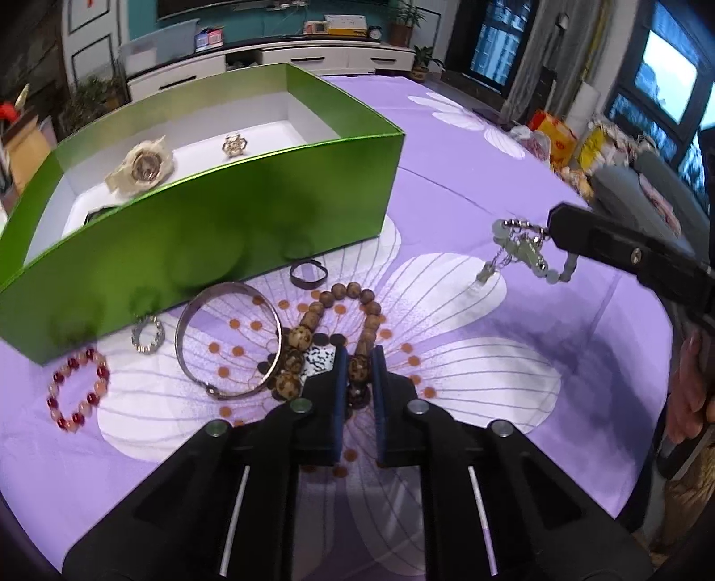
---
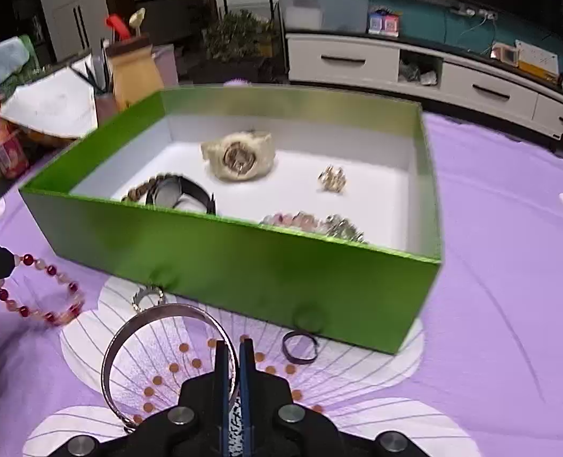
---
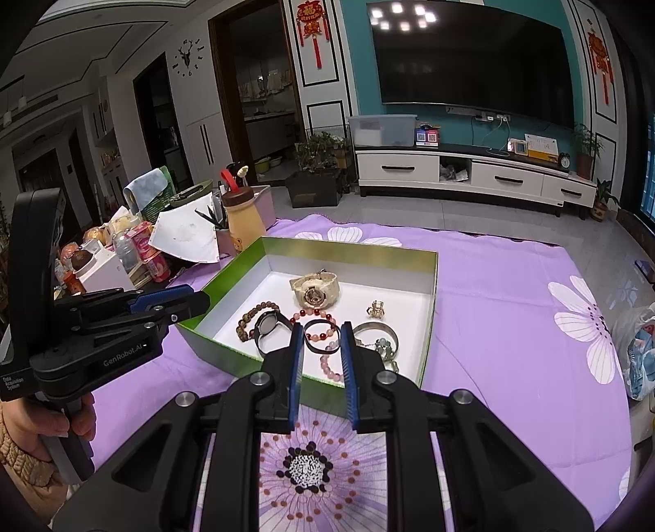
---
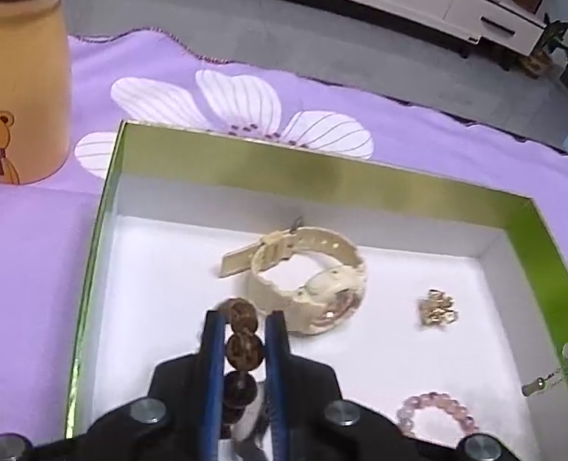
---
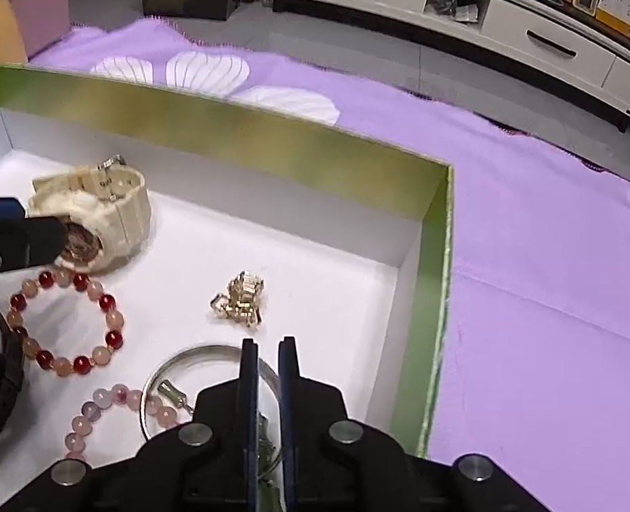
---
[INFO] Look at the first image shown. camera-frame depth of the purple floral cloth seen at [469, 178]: 241 mm
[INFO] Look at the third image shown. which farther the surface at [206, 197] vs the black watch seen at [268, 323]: the surface at [206, 197]
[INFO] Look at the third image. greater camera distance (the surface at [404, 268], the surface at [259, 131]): the surface at [259, 131]
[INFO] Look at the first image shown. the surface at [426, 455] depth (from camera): 61 mm
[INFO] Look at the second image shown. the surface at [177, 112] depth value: 345 mm
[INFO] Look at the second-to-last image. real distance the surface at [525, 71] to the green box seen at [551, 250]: 2460 mm
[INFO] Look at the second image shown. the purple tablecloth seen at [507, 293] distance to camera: 197 mm
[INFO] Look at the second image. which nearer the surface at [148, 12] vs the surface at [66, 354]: the surface at [66, 354]
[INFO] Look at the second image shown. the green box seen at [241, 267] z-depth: 159 mm
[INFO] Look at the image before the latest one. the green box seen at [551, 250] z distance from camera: 269 mm
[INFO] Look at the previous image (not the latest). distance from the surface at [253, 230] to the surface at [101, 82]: 180 mm
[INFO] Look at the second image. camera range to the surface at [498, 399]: 140 mm
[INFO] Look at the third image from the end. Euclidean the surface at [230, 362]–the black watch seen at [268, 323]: 86 mm
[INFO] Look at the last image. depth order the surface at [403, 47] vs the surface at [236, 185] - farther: the surface at [403, 47]
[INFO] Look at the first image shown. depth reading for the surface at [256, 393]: 115 mm
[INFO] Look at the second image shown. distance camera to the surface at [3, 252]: 143 mm
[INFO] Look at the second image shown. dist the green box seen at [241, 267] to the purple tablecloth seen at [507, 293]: 194 mm
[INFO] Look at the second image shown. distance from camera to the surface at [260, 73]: 1661 mm
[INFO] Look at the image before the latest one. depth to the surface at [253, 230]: 279 mm
